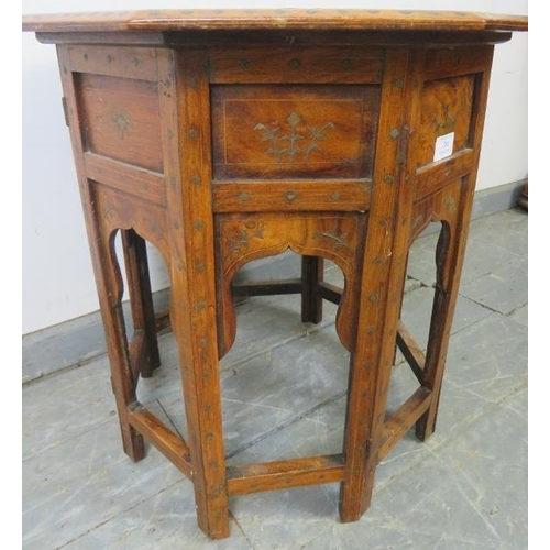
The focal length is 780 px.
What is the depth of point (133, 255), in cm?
133.0
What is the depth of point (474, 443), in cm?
134.0
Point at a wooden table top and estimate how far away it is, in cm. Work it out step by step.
Pixel: (265, 22)
Endpoints: (23, 22), (525, 18)
Size in the image = sqrt((525 - 23)^2 + (22 - 18)^2) = 502 px
Real size: about 52.0 cm
Distance = focal length * real size / size in the image = 780 * 52.0 / 502 = 80.8 cm
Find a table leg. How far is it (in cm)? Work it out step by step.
Pixel: (442, 305)
Endpoints: (425, 439), (458, 188)
Size in the image = sqrt((458 - 425)^2 + (439 - 188)^2) = 253 px
Real size: about 38.9 cm
Distance = focal length * real size / size in the image = 780 * 38.9 / 253 = 119.9 cm
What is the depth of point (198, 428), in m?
1.065
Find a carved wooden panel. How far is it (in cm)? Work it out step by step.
Pixel: (296, 65)
Endpoints: (210, 65), (382, 65)
Size in the image = 382 - 210 = 172 px
Real size: about 19.1 cm
Distance = focal length * real size / size in the image = 780 * 19.1 / 172 = 86.6 cm
